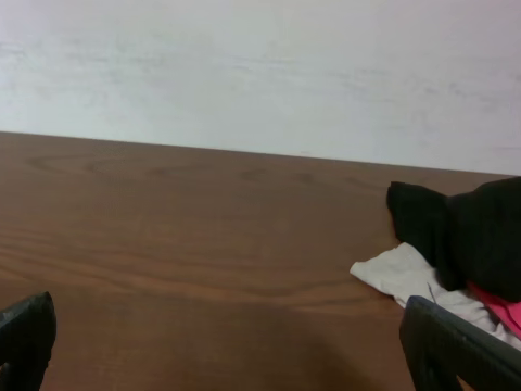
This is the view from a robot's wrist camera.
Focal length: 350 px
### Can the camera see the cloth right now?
Yes

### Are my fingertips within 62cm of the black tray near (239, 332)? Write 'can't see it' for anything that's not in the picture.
can't see it

